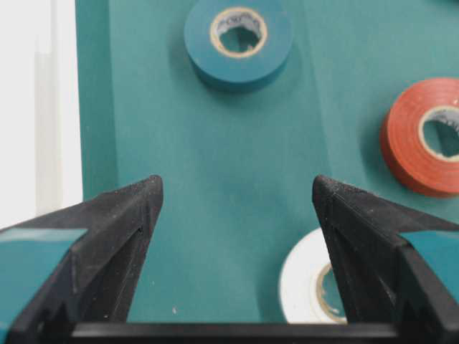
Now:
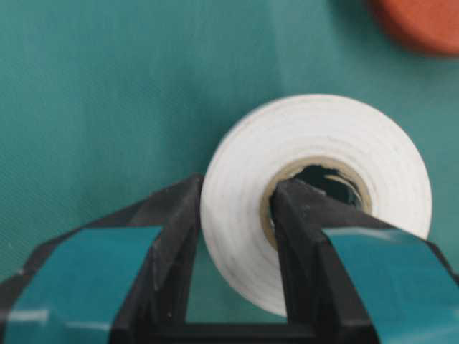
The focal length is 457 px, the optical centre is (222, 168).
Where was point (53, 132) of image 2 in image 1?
[191, 213]
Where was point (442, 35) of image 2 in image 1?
[434, 178]
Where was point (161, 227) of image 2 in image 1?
on the gripper
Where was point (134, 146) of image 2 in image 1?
[240, 228]
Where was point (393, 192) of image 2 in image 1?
hidden
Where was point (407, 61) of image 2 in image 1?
[414, 194]
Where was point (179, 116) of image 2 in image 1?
[271, 212]
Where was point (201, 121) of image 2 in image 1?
[284, 217]
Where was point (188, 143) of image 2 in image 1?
[275, 230]
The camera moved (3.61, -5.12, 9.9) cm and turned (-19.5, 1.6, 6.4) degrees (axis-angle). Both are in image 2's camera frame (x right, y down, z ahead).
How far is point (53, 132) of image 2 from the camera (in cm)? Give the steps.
Same point in image 1: (191, 213)
Lens distortion: small
Corrected for the turn = (191, 213) rotated by (19.5, -1.6, -6.4) degrees = (174, 59)
Disparity in x = 174 - 53 = 121 px
Pixels from centre = 174 - 222 = -48 px
Depth = (focal length · move right - pixels from centre · move ahead) / disparity = (457 · 3.61 - (-48) · 9.9) / 121 = (1649.77 - (-475.2)) / 121 = 2124.97 / 121 = 17.6 cm
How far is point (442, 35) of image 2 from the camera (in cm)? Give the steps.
Same point in image 1: (434, 178)
Lens distortion: small
Corrected for the turn = (434, 178) rotated by (19.5, -1.6, -6.4) degrees = (422, -6)
Disparity in y = -6 - 35 = -41 px
Pixels from centre = -6 - 168 = -174 px
Depth = (focal length · move down - pixels from centre · move ahead) / disparity = (457 · (-5.12) - (-174) · 9.9) / (-41) = (-2339.84 - (-1722.6)) / (-41) = -617.24 / (-41) = 15.1 cm
